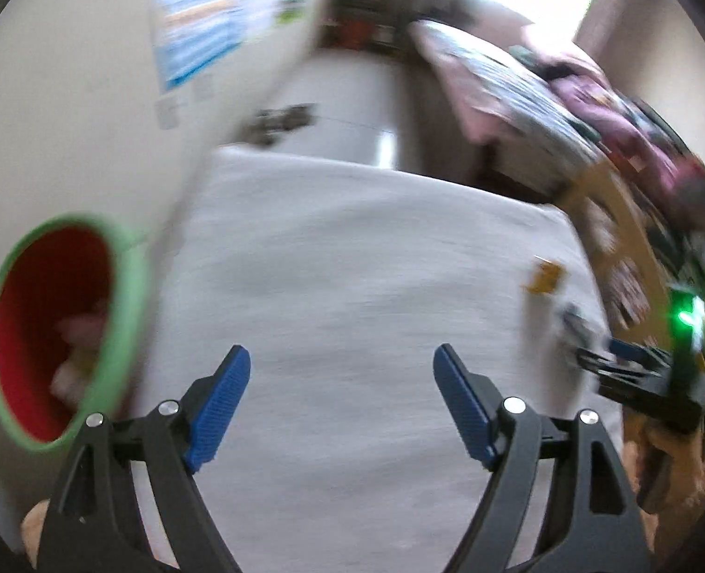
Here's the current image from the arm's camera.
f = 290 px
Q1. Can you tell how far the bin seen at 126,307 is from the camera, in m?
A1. 0.161

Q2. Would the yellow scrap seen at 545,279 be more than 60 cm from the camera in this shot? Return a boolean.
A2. False

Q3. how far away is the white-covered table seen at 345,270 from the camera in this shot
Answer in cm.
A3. 25.1

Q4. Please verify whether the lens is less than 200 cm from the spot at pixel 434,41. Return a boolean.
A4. True

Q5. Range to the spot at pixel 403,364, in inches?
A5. 8.7

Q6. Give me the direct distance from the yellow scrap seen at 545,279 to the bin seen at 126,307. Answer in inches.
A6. 15.2

